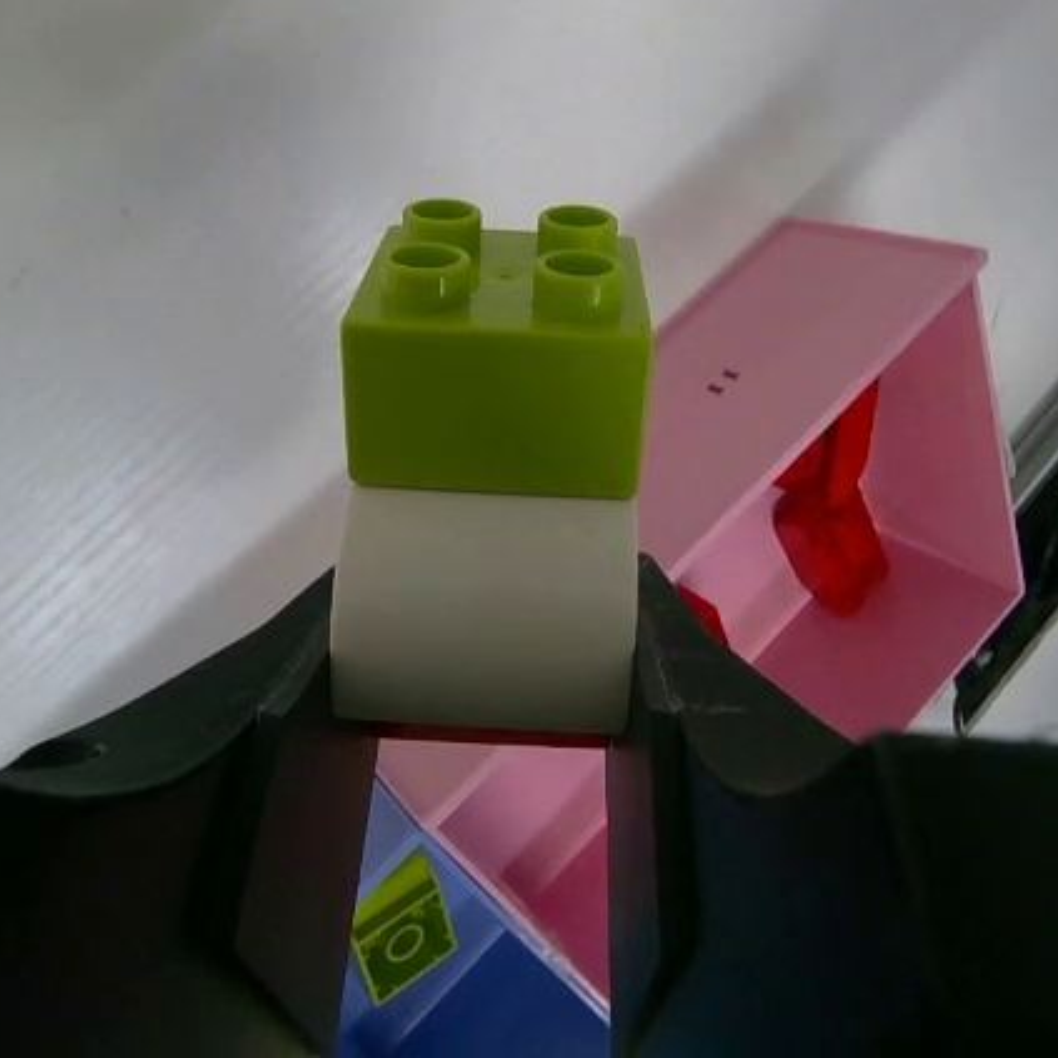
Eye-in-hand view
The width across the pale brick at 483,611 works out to 3.1 centimetres.
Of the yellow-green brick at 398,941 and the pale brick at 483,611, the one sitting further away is the yellow-green brick.
